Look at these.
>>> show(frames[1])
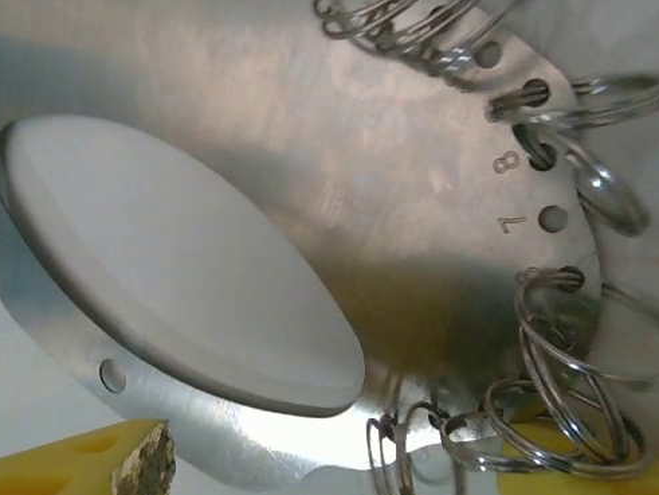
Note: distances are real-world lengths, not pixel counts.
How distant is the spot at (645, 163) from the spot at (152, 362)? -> Close to 11 cm.
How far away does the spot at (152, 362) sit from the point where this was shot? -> The camera is 13 cm from the spot at (152, 362).
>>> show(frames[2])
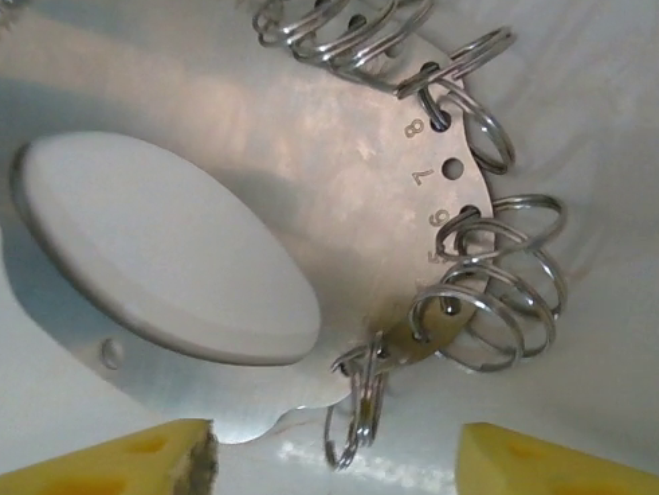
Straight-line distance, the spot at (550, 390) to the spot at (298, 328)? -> About 6 cm, straight-line.
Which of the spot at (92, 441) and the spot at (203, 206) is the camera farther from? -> It would be the spot at (92, 441).
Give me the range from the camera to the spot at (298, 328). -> Looks like 13 cm.
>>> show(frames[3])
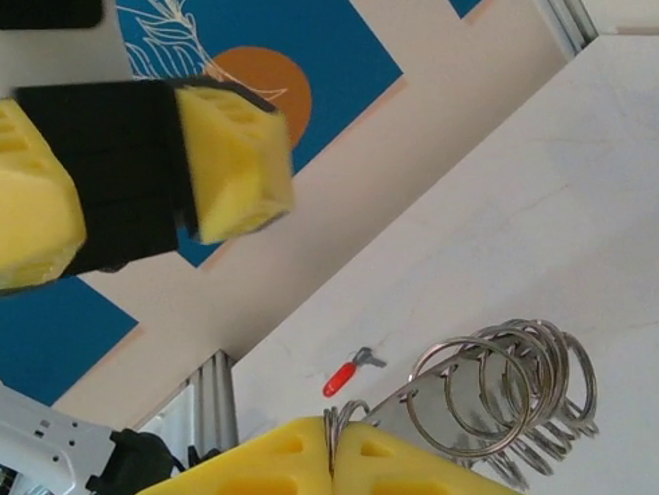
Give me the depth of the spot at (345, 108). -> The spot at (345, 108) sits about 75 cm away.
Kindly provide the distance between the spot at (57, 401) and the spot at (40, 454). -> Around 39 cm, point to point.
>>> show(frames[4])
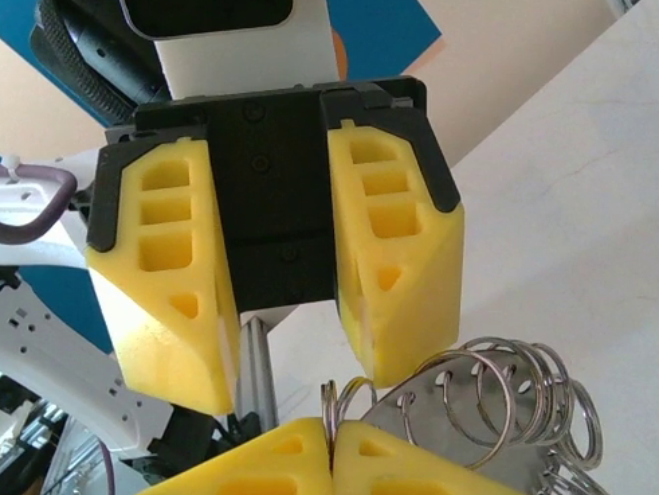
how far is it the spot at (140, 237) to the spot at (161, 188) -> It comes to 2 cm.
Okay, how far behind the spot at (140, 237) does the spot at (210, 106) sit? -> 3 cm, approximately.
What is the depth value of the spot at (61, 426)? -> About 124 cm from the camera.
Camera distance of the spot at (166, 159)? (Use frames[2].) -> 14 cm from the camera.
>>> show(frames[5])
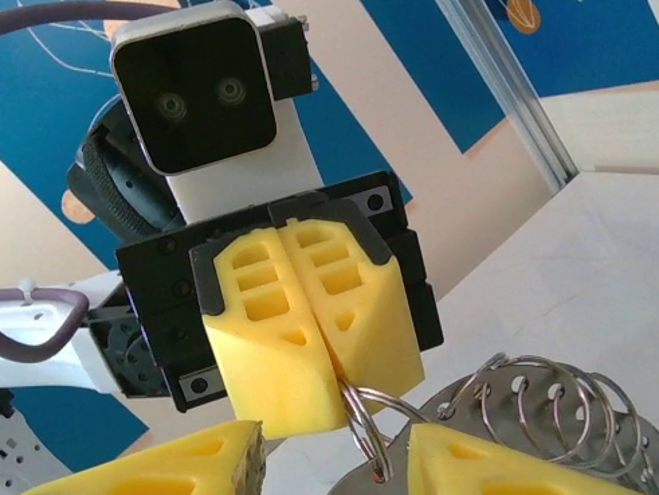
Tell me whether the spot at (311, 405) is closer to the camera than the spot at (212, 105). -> Yes.
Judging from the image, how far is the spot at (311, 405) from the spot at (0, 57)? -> It's about 73 cm.
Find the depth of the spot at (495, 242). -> About 90 cm from the camera.
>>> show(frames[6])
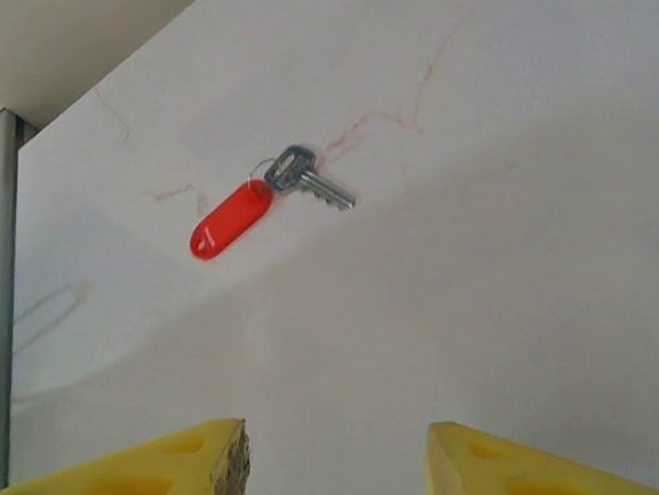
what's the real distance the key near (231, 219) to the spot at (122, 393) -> Around 9 cm, point to point.
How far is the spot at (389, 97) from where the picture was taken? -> About 24 cm from the camera.
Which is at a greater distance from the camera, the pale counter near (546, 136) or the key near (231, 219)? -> The key lies farther out.
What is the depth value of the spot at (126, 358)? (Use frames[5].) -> Around 29 cm.
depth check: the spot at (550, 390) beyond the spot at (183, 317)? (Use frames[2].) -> No.
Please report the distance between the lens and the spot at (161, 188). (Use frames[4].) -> It's 13 cm away.
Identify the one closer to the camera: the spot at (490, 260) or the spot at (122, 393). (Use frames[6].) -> The spot at (490, 260) is nearer.
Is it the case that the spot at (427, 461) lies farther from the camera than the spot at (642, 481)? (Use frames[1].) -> Yes.
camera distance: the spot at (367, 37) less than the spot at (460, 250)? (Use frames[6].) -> No.
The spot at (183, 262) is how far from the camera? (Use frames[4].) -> Looks like 11 cm.
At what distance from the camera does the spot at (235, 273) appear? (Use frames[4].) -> Roughly 16 cm from the viewpoint.
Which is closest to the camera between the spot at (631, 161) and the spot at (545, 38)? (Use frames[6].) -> The spot at (631, 161) is nearer the lens.
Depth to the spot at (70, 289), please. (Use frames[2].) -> It's about 16 cm away.
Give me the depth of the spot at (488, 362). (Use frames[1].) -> Estimated at 9 cm.
